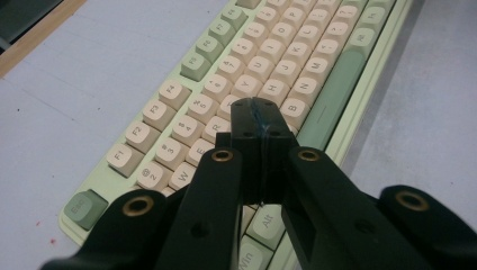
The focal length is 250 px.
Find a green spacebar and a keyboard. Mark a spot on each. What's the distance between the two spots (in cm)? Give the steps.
Green spacebar: pixel (315, 134), depth ≈ 14.6 cm
Keyboard: pixel (295, 53), depth ≈ 17.6 cm
Difference across the image ≈ 5.9 cm
Depth difference = 17.6 − 14.6 = 3.0 cm
Distance = √(difference across the image² + depth difference²) = √(5.9² + 3.0²) = 6.6 cm
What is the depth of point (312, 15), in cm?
19.0
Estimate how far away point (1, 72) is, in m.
0.32
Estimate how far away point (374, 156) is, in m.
0.16
